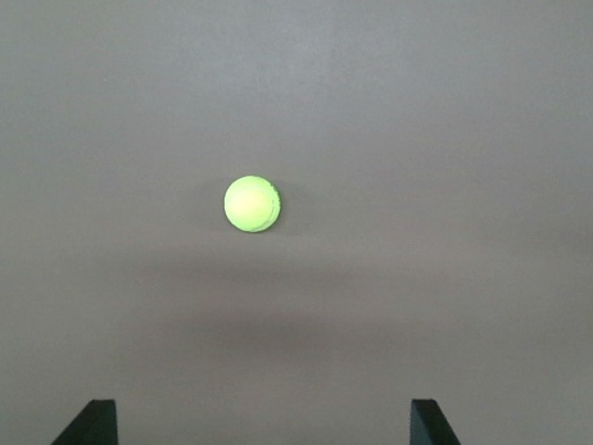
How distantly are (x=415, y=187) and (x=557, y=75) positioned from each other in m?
0.214

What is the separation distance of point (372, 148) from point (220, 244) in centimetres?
22.3

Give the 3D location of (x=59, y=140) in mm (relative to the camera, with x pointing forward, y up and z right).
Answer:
(600, 100, -288)

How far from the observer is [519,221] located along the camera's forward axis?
2.026ft

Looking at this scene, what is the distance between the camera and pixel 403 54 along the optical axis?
22.97 inches

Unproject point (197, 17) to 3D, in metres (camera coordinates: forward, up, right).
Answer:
(0.576, 0.239, -0.116)

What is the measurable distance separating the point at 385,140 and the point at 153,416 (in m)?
0.470

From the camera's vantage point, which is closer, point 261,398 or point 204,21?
point 204,21

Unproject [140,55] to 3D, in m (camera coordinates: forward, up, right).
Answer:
(0.583, 0.197, -0.184)

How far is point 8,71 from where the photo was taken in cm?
58.6

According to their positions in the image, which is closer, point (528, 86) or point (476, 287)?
point (528, 86)

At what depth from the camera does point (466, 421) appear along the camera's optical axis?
0.662m

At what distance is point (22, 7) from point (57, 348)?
0.422 meters

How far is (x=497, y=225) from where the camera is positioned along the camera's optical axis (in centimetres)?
61.8

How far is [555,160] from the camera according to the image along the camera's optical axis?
60.5 centimetres

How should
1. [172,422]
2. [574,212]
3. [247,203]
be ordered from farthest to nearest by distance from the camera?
[172,422] > [574,212] > [247,203]

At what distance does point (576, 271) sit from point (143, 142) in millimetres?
565

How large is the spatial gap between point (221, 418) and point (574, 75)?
2.032ft

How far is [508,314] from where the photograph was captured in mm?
638

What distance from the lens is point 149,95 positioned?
592 mm

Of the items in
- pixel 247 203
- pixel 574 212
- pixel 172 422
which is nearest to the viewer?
pixel 247 203

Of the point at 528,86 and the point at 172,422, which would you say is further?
the point at 172,422

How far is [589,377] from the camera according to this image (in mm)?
652
